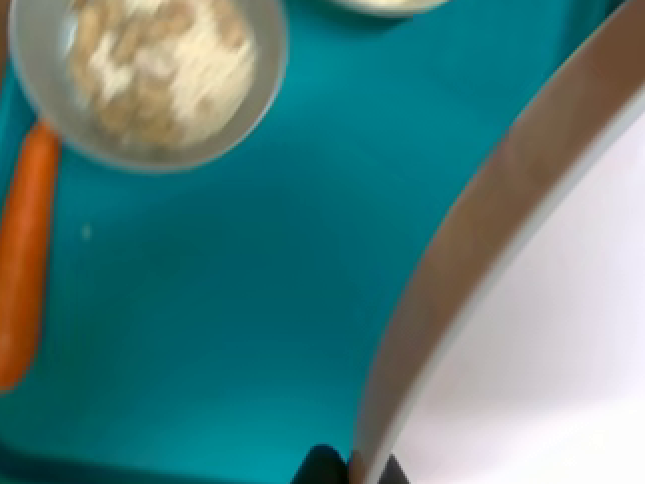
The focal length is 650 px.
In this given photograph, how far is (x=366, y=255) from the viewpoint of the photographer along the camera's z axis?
0.372 metres

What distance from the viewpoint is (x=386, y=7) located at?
33.6cm

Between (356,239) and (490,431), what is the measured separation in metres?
0.262

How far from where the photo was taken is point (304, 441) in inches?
14.73

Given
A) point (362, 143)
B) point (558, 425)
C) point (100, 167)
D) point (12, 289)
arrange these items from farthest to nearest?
point (362, 143) → point (100, 167) → point (12, 289) → point (558, 425)

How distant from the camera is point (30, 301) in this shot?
0.323 metres

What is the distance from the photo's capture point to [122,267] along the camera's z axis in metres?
0.347

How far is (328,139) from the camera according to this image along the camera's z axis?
0.363 meters

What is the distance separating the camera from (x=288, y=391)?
37.0cm

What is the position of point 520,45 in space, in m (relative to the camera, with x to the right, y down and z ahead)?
(0.118, -0.117, 0.381)

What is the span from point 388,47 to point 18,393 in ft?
0.891

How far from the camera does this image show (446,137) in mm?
376

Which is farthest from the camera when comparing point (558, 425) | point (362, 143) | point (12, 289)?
point (362, 143)

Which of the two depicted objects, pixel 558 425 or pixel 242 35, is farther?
pixel 242 35

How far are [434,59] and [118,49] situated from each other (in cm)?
17.1

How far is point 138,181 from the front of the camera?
0.346 metres

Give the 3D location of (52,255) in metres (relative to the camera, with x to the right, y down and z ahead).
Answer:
(-0.138, 0.007, 0.340)

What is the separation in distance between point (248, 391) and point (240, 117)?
0.493 feet

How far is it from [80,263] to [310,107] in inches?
5.80

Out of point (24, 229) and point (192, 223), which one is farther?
point (192, 223)

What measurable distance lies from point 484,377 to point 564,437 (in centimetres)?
3.0

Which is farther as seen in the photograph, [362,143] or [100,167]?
[362,143]

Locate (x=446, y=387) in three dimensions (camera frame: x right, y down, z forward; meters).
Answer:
(0.019, 0.022, 0.099)
